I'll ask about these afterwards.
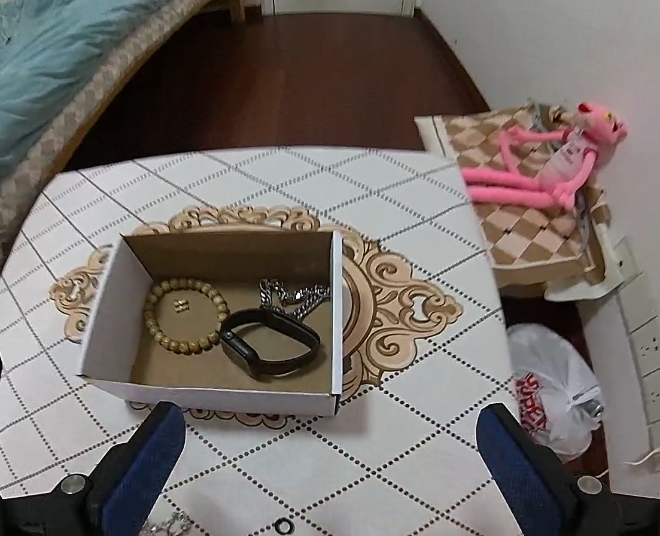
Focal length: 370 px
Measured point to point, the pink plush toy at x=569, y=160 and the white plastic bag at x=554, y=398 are 45.5 cm apart.
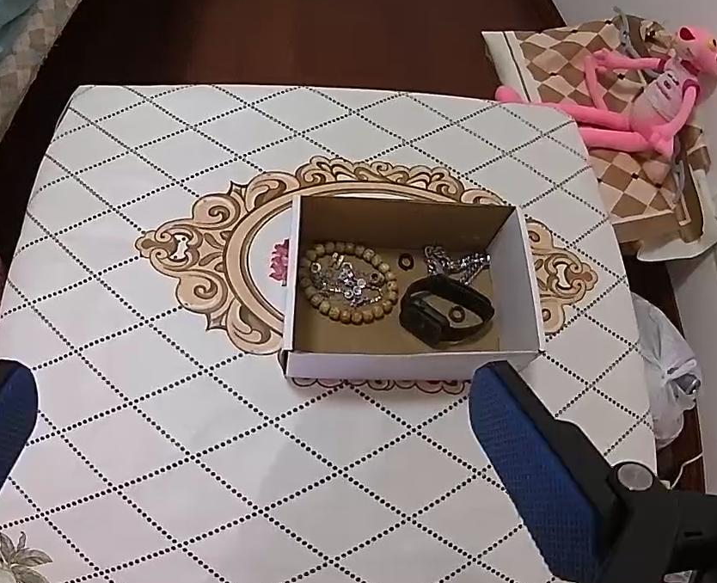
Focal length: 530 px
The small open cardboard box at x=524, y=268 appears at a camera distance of 38.6 cm.
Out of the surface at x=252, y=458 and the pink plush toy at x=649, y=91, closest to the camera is the surface at x=252, y=458.
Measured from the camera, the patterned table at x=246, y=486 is 35.6 cm away.
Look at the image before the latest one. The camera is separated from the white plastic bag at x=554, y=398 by 50.8 cm.
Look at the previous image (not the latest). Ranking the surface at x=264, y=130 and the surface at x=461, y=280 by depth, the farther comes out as the surface at x=264, y=130.
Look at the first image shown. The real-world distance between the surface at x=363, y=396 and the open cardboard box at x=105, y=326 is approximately 20.4 cm.
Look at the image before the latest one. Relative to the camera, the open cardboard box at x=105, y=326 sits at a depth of 23.7 cm.
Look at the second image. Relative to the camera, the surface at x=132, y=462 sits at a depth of 34.8 cm.
